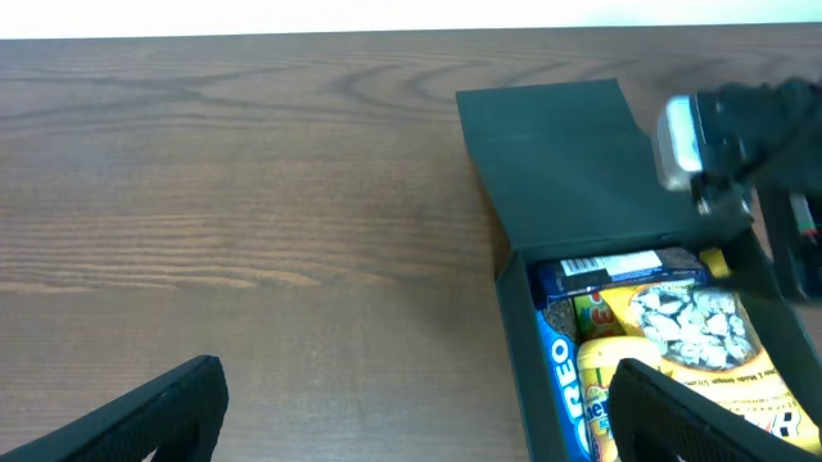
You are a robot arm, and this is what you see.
Prompt: How far off is the Oreo pack at 561,374 from whoever took this picture?
Response: 31.7 cm

Prompt: Lateral offset, tool tip to the container at 514,322?
Response: 8.6 cm right

Prompt: Work out how far left or right the Oreo pack at 561,374 is from the claw.
Response: 11.4 cm right

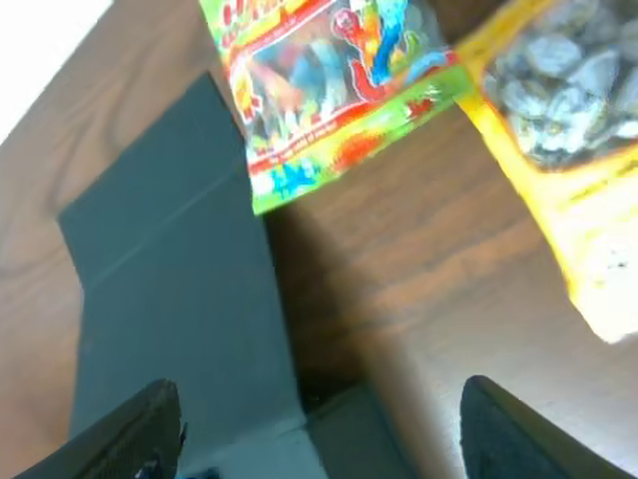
Prompt: How far off is the gummy packet at 333,96 from whoever took this picture?
Response: 25.9 cm

Prompt: Lateral offset, tool tip to the lid at 182,290?
Response: 9.0 cm left

Prompt: Work out how far left or right the gummy packet at 333,96 is from the claw.
Response: 0.9 cm right

